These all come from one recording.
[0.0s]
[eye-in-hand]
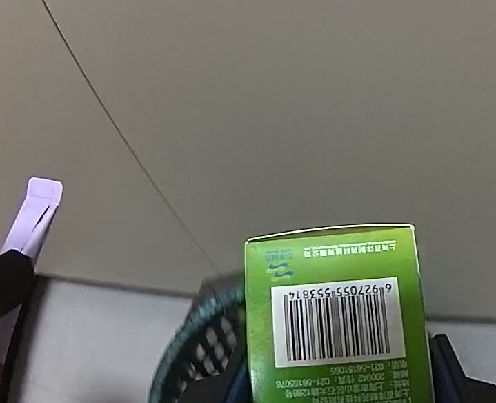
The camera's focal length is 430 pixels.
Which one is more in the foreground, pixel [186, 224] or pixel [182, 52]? pixel [182, 52]
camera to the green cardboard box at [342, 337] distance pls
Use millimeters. 100
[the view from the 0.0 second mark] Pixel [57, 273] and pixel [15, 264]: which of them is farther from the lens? pixel [57, 273]
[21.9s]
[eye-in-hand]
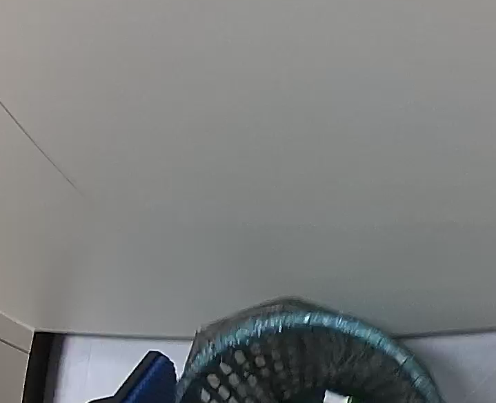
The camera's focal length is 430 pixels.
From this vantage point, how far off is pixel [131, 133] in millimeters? 238
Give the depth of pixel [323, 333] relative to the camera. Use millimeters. 393
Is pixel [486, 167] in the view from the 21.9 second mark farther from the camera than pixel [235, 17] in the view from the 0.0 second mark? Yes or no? Yes.
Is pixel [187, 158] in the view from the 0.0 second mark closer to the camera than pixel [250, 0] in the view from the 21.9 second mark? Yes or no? No.
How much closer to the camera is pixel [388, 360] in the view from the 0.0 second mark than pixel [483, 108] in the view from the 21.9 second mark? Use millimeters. 86
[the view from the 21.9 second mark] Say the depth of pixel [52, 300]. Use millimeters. 532
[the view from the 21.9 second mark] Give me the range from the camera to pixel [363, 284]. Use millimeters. 364
